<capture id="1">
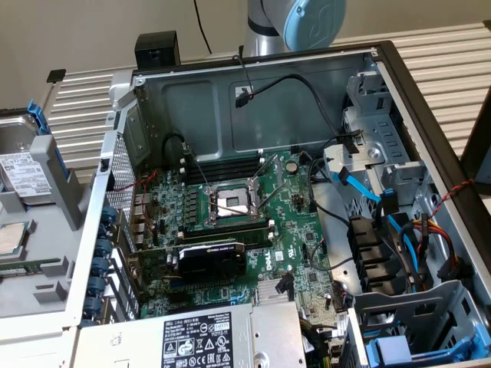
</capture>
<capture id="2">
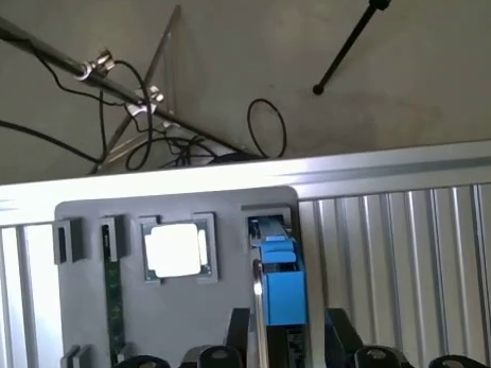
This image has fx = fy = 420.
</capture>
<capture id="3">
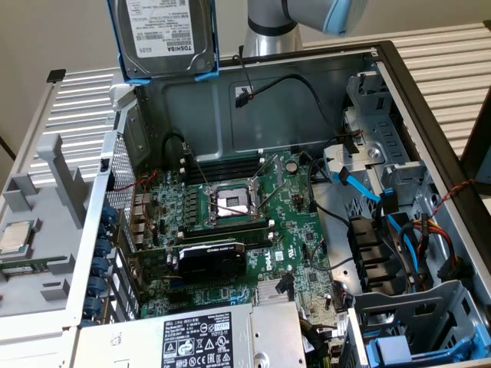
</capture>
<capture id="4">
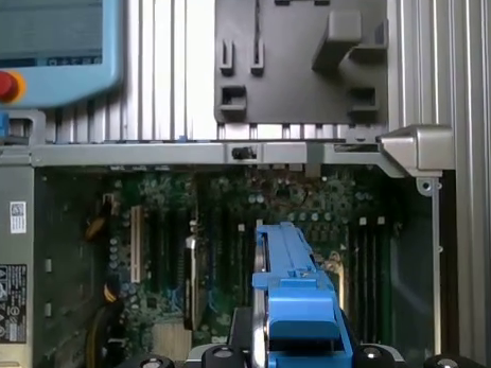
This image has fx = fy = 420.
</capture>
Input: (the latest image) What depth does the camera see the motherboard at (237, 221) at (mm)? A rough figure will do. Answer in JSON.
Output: {"result_mm": 482}
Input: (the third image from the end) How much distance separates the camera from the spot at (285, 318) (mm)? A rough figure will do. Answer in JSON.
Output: {"result_mm": 207}
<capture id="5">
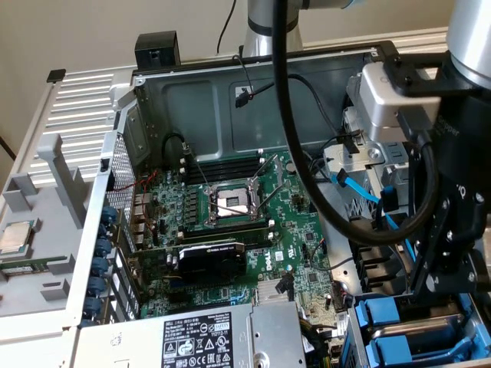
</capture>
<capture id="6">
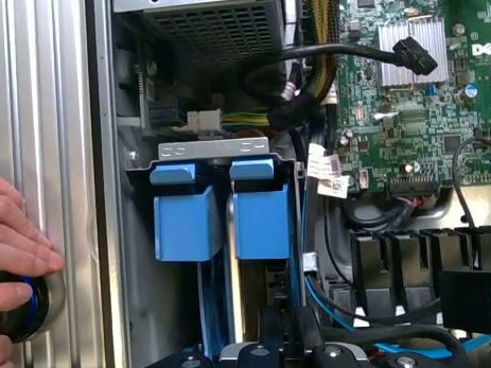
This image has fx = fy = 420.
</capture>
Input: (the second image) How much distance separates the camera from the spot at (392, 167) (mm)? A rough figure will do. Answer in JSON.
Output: {"result_mm": 361}
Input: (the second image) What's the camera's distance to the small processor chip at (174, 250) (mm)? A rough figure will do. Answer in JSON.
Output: {"result_mm": 347}
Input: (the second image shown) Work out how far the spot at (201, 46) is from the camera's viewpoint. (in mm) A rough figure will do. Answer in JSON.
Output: {"result_mm": 1174}
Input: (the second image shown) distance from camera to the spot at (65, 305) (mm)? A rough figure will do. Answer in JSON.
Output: {"result_mm": 363}
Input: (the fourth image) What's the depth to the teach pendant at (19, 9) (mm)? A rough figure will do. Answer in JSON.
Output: {"result_mm": 476}
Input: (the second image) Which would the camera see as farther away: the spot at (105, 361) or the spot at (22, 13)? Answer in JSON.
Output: {"result": "spot at (22, 13)"}
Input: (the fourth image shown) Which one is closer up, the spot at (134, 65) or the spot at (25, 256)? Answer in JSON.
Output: {"result": "spot at (25, 256)"}
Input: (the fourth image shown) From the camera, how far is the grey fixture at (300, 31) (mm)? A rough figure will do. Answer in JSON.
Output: {"result_mm": 489}
